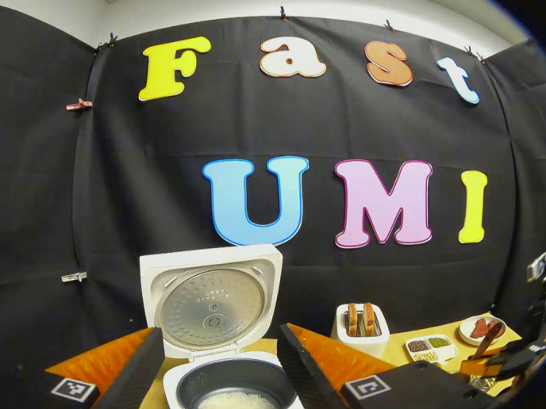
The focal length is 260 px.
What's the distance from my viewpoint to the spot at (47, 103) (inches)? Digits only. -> 21.9
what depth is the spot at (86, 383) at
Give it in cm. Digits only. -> 5.3
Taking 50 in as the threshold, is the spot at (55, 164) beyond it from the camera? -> Nope.
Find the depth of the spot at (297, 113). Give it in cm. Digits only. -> 78.5
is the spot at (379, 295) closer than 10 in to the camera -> Nope.
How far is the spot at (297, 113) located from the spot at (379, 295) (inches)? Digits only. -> 27.9
